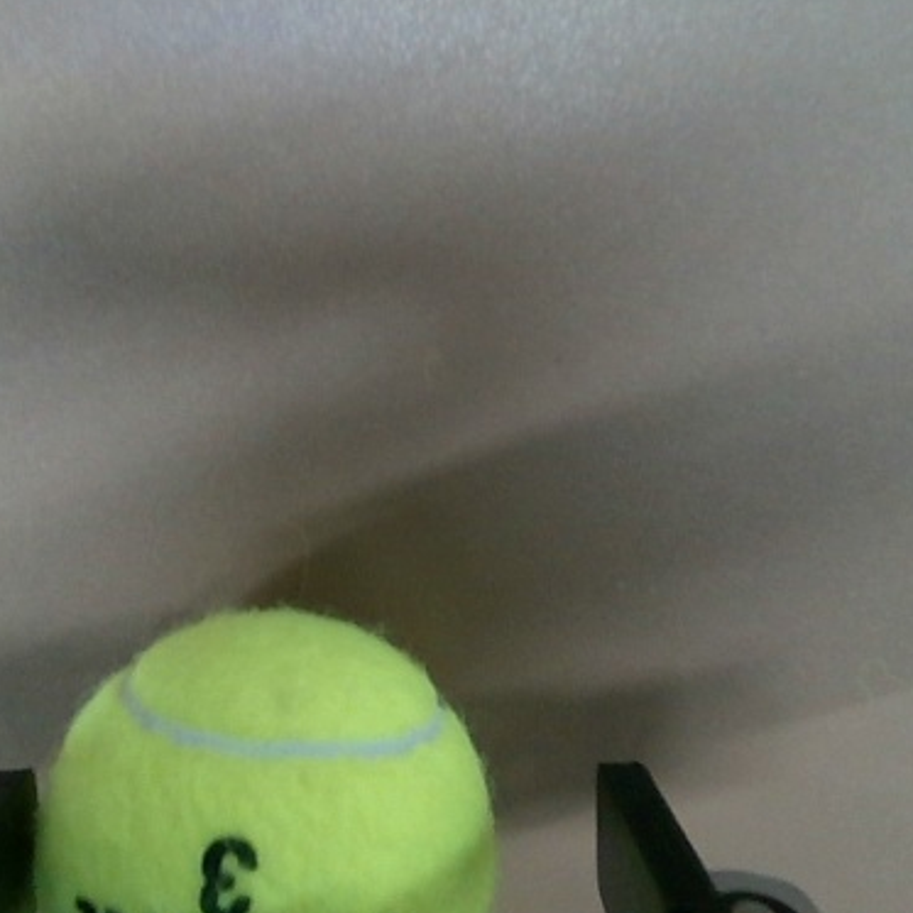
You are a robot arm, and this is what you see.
* **fingertip-to-ball near (268, 821) distance:** 0.048 meters.
